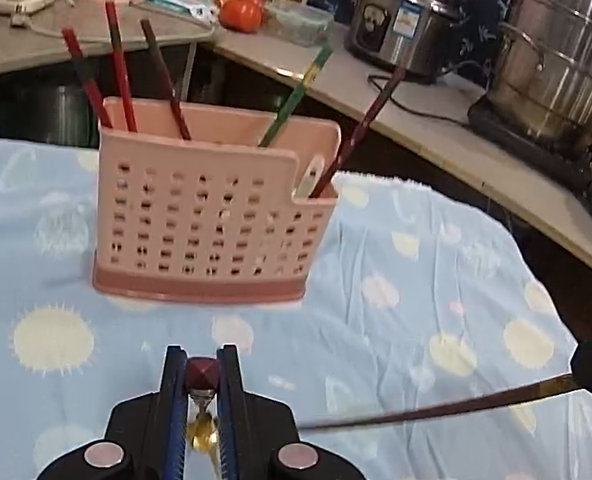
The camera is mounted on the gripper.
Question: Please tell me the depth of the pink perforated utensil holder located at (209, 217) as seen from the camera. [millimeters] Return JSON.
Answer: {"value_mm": 355}

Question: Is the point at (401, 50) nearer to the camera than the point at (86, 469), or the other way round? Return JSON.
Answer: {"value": "point at (86, 469)"}

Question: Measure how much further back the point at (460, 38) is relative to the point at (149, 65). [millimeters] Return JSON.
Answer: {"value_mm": 265}

